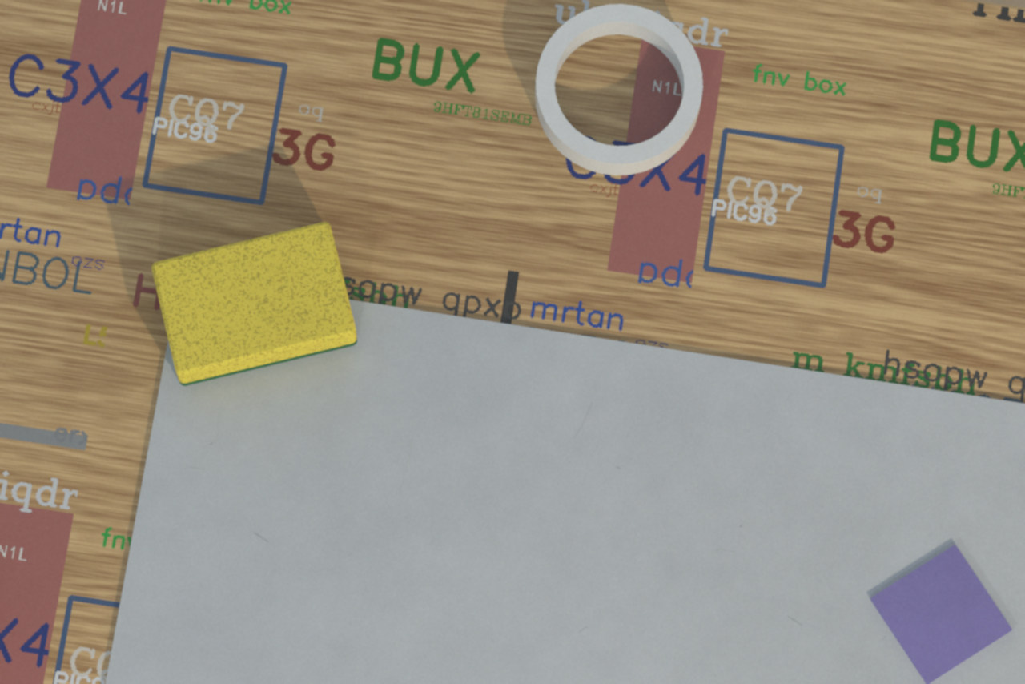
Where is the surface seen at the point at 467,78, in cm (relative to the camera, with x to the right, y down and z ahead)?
(-2.7, -15.6, 220.2)

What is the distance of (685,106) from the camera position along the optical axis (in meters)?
2.174

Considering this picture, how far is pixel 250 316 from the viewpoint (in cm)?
213.2

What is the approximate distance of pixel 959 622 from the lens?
83.63 inches

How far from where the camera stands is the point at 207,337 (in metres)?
2.129

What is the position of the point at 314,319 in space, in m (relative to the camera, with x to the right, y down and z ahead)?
(-0.113, -0.013, 2.132)

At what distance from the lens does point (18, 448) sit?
2147mm

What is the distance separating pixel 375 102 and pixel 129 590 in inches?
12.73

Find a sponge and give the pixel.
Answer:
[255, 303]

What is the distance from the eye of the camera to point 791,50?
2.208 m

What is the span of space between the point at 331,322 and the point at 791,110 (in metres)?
0.304

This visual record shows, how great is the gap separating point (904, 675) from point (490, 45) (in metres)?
0.444

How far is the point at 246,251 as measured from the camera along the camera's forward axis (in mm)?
2141

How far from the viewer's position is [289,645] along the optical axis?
2120 mm

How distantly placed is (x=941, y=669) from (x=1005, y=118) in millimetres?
332
